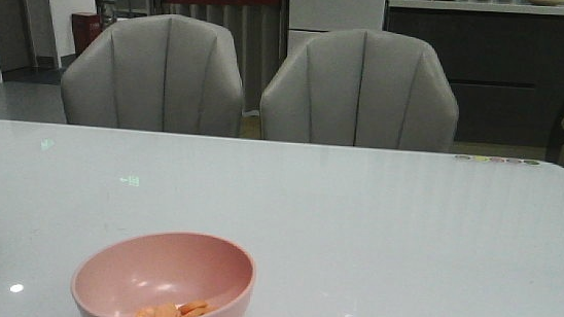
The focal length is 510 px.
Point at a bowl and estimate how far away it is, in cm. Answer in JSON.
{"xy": [178, 268], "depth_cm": 44.2}
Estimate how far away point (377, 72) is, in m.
1.295
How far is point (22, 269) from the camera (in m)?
0.486
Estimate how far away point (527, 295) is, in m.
0.485
